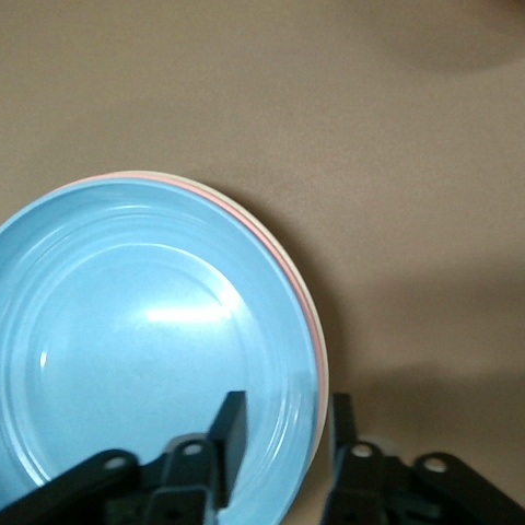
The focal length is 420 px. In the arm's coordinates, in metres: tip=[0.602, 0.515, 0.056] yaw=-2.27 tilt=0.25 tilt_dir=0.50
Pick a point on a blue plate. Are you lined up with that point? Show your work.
Blue plate: pixel (126, 303)
Going straight down, the gripper lands at: (310, 391)
Error right in the image ≈ -0.105 m
Error up in the image ≈ 0.038 m
Image right, in the arm's axes = (cos(yaw), sin(yaw)) = (cos(-2.27), sin(-2.27)) = (-0.644, -0.765)
Image up, in the arm's axes = (-sin(yaw), cos(yaw)) = (0.765, -0.644)
Move = error right × image right + error up × image up = -0.105 × (-0.644, -0.765) + 0.038 × (0.765, -0.644) = (0.097, 0.056) m
Goal = tip + move = (0.602, 0.515) + (0.097, 0.056) = (0.699, 0.571) m
Length of the move = √(0.097² + 0.056²) = 0.112 m
Lined up (within 0.02 m)? 0.112 ≥ 0.02, so no
